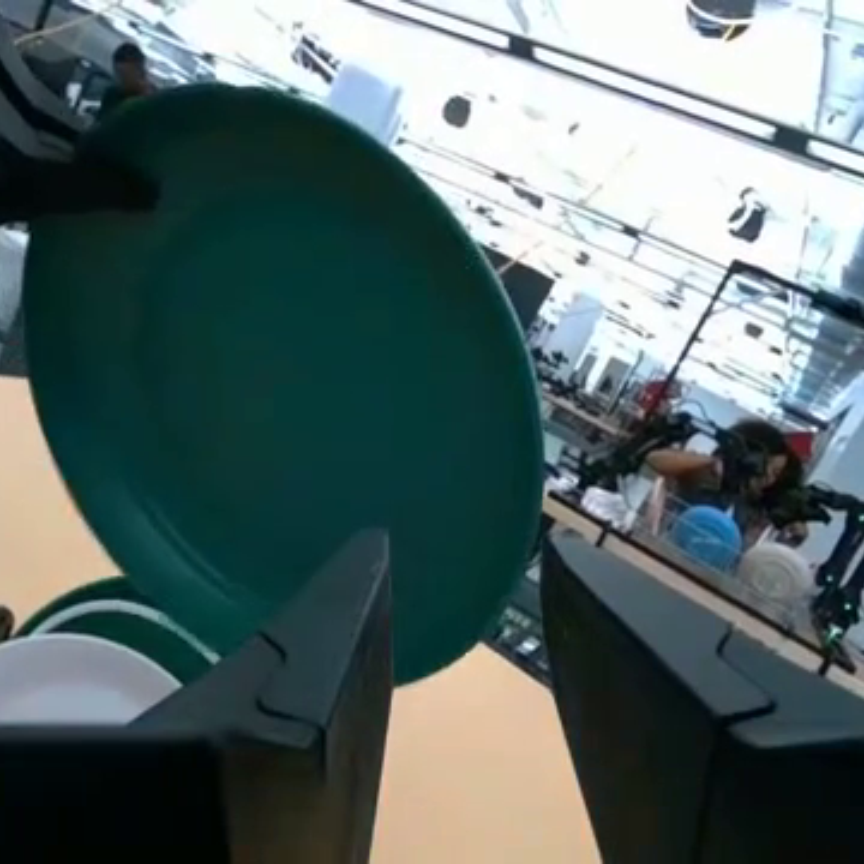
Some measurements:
1. Tell me the horizontal and vertical moves to align the end effector with the white plate seen at (56, 675). Report lengths in inches.
left 7 inches; down 8 inches
2. Compute the depth of the green plate seen at (284, 394) in camera coordinates. Report lengths in inches.
around 14 inches
3. How far in front of the tool tip does the white plate seen at (56, 675) sit along the gripper's axis, ignoring sideways offset, in inches?
around 9 inches
4. If you want to line up with the green plate seen at (284, 394), is it a left or a right move?
left
